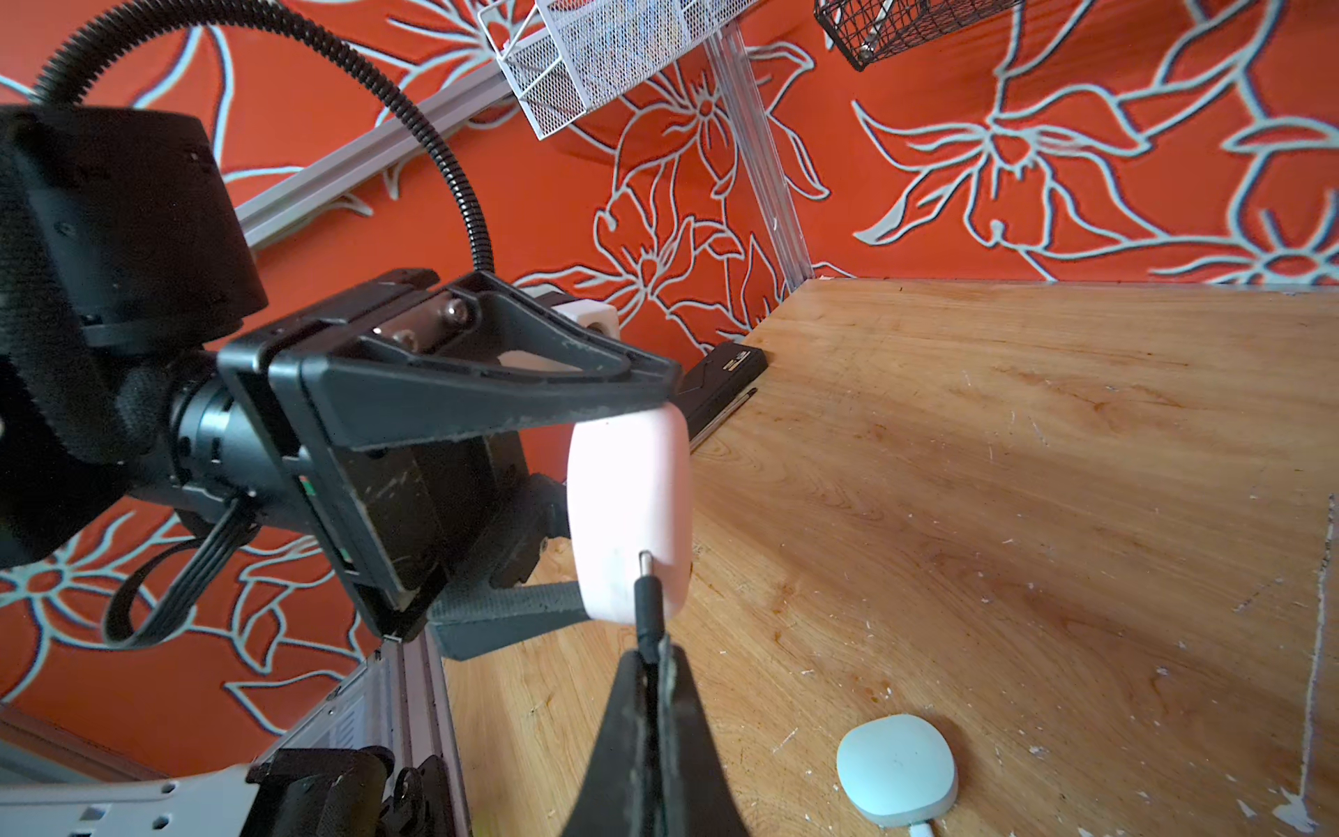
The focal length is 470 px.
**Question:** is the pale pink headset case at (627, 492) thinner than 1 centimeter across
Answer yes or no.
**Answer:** No.

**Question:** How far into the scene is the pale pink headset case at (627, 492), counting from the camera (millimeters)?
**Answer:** 110 millimeters.

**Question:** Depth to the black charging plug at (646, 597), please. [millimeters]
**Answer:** 102 millimeters.

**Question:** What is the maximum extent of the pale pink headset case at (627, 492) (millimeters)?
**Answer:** 49 millimeters.

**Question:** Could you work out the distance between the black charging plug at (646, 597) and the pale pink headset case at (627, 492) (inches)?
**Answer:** 0.9 inches.

